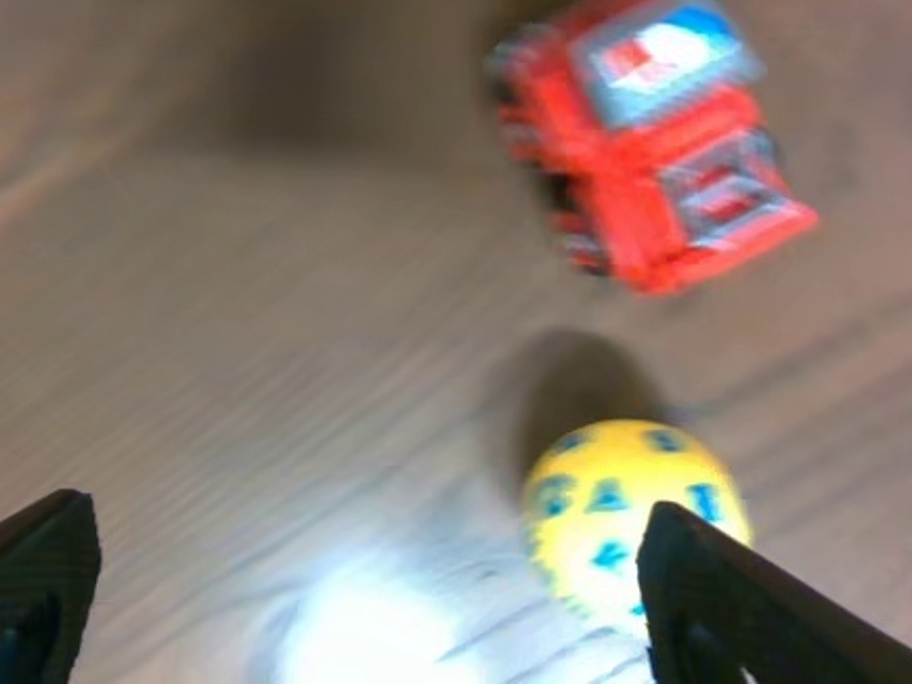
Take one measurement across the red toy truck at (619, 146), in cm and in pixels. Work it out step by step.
Physical size ≈ 7.8 cm
Edges: (537, 179), (752, 94)
Apparent size = √((752 - 537)² + (179 - 94)²) = 231 px
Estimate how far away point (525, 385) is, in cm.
25.4
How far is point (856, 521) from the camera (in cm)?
24.6
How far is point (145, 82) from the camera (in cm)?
26.4
